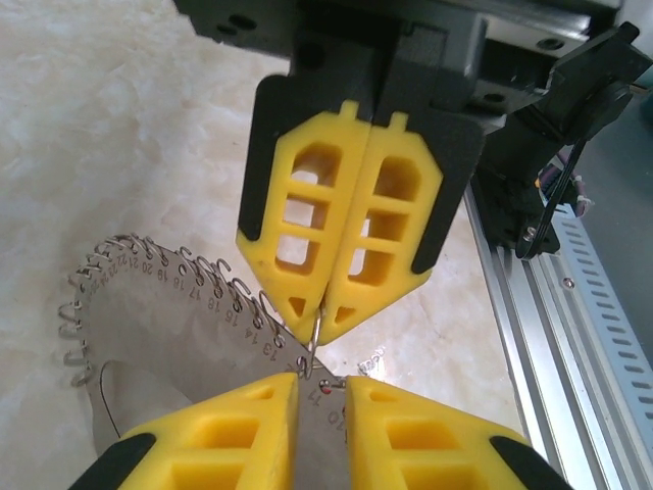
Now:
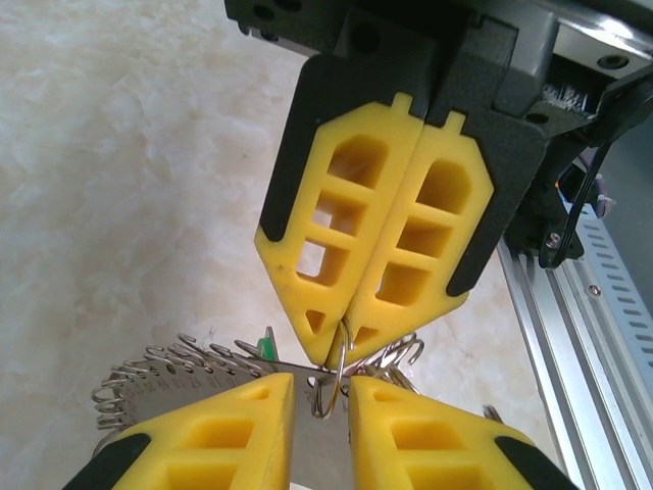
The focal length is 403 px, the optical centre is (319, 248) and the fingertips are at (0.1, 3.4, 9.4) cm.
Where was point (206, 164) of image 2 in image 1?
[196, 149]
